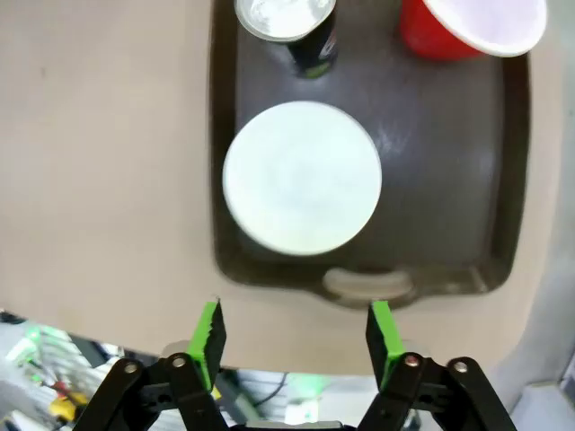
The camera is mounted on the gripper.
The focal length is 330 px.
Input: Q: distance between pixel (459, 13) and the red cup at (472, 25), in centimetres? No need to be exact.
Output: 1 cm.
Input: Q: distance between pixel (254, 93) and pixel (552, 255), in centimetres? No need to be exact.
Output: 158 cm.
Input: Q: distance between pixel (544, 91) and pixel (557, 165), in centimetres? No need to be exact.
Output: 8 cm.
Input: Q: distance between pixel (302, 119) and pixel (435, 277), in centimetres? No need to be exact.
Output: 19 cm.
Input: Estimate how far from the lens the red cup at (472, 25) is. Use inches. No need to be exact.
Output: 6 in.
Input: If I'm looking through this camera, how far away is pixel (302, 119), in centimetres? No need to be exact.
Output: 22 cm.
